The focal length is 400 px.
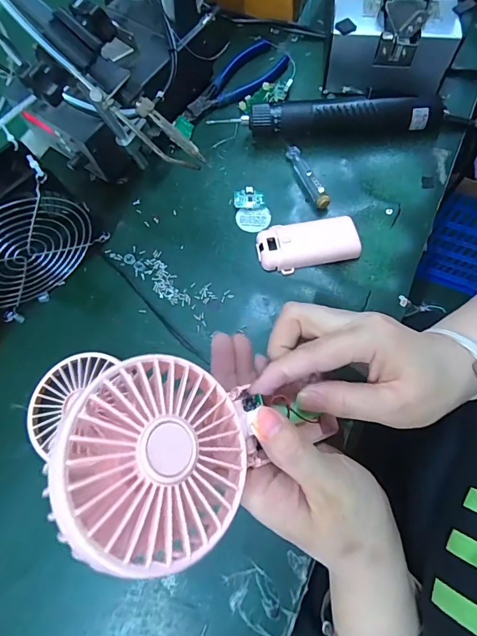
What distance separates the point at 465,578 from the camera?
215 millimetres

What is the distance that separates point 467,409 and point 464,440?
0.02 metres

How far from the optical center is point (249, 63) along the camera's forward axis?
43.3cm

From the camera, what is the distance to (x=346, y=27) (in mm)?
335

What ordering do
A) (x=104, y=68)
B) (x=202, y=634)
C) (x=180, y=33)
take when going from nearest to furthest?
(x=104, y=68) → (x=202, y=634) → (x=180, y=33)

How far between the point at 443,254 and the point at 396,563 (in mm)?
873

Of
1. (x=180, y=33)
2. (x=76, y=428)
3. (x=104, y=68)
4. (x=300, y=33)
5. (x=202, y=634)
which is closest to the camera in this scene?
(x=76, y=428)

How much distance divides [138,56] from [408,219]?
305 millimetres

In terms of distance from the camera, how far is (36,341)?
14.84 inches

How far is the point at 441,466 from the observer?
0.858 feet

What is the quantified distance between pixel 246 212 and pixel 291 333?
17.3 centimetres

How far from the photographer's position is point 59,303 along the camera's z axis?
15.22 inches

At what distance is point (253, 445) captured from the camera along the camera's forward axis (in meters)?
0.24

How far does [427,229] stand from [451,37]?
18.3cm

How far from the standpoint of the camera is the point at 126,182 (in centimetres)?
40.8

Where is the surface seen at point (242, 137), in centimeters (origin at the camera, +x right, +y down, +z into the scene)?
(0.4, -19.9, 40.8)

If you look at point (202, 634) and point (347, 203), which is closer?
point (202, 634)

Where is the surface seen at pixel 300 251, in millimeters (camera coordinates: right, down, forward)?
(57, -63, 350)

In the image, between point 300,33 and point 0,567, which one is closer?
point 0,567

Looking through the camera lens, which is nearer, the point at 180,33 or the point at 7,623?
the point at 7,623

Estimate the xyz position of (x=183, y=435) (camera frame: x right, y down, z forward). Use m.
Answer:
(-0.024, 0.051, 0.196)

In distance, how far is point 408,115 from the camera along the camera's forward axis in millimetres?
363

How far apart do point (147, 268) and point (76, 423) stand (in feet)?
0.75
